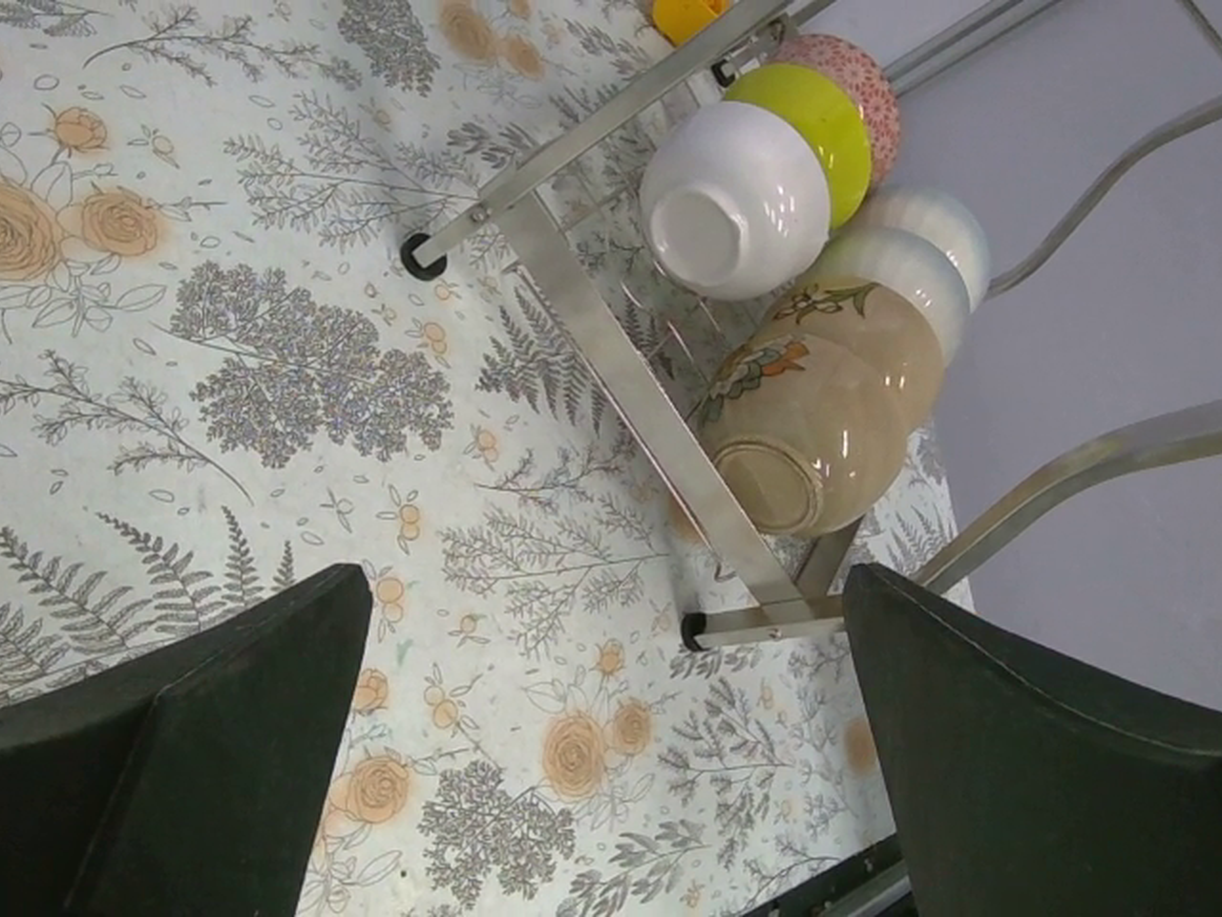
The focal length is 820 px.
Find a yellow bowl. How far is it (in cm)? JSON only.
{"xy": [789, 90], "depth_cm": 47.7}
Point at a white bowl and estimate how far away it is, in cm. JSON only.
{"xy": [734, 182], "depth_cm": 42.0}
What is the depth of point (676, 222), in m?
0.45
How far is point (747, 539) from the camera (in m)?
0.43
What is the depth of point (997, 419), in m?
0.81
